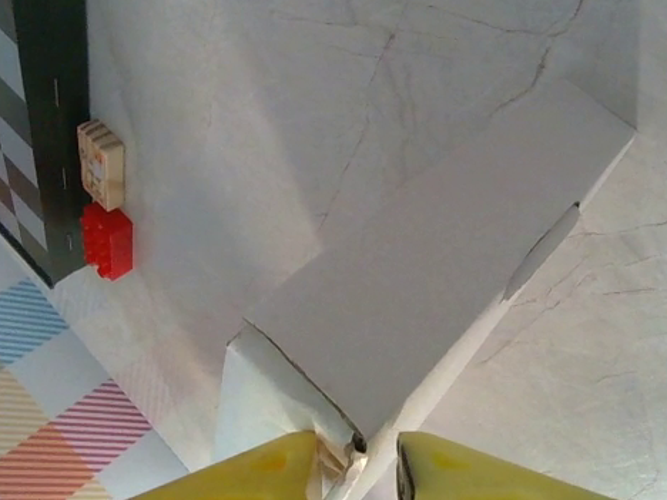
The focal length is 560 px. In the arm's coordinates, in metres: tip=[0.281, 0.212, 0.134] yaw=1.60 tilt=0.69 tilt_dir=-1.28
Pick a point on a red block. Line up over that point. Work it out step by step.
Red block: at (106, 228)
Spot straight below the gripper: (360, 459)
Gap right in the picture ≈ -0.315 m
Gap up in the picture ≈ -0.138 m, after correcting for the viewing angle (in raw pixels, the point is above the landing spot)
Picture right, in the arm's axes = (cos(yaw), sin(yaw)) = (cos(1.60), sin(1.60)) = (-0.029, 1.000)
Picture up, in the arm's axes = (-sin(yaw), cos(yaw)) = (-1.000, -0.029)
Move = gap right × picture right + gap up × picture up = -0.315 × (-0.029, 1.000) + (-0.138) × (-1.000, -0.029) = (0.147, -0.311) m
New position = tip + move = (0.281, 0.212) + (0.147, -0.311) = (0.428, -0.099) m
Distance to move = √(0.147² + (-0.311)²) = 0.344 m
Lined up already (within 0.02 m)? 0.344 ≥ 0.02, so no
